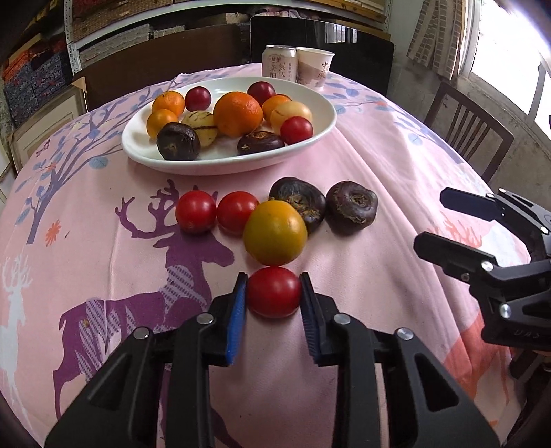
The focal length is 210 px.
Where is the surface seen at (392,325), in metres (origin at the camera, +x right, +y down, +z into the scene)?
(0.080, 0.065, 0.113)

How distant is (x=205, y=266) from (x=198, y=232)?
2.3cm

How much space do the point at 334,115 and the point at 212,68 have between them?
0.993m

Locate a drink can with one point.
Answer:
[279,65]

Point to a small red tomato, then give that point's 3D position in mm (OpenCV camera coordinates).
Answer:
(274,292), at (1, 33, 103)

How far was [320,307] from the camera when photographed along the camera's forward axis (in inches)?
3.45

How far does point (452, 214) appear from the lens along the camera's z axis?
175 millimetres

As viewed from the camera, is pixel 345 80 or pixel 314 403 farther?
pixel 345 80

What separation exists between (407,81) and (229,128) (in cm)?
158.9

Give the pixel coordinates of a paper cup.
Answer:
(315,67)

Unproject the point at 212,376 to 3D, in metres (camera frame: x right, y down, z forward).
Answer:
(-0.034, 0.085, 0.095)

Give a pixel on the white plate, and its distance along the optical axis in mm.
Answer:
(320, 103), 238 mm

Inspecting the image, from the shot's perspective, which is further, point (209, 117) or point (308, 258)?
point (209, 117)

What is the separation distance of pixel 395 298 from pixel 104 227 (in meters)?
0.241

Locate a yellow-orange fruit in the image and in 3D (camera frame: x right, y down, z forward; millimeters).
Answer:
[274, 233], at (1, 3, 107)

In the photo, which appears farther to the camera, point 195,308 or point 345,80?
point 345,80

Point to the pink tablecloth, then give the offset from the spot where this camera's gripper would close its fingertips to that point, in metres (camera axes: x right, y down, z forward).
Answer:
[103, 221], offset (-0.154, -0.040, 0.019)

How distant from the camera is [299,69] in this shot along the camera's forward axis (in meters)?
0.315

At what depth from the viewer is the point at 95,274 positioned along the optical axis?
12.1 cm

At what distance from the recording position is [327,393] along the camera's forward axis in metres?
0.090

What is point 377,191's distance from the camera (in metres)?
0.184

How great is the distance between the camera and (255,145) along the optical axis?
16.4cm

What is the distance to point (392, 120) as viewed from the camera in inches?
10.56
